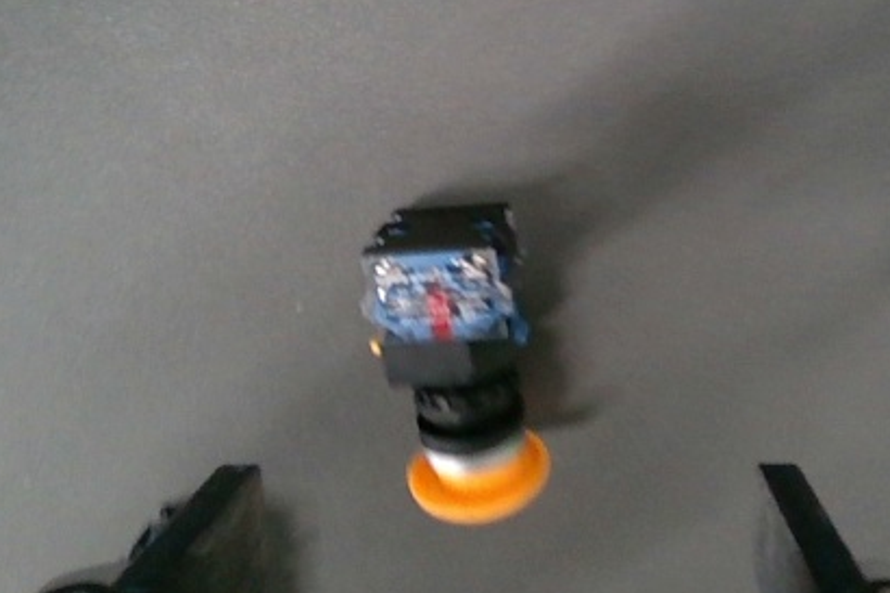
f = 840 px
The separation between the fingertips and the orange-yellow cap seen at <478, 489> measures 6 cm.
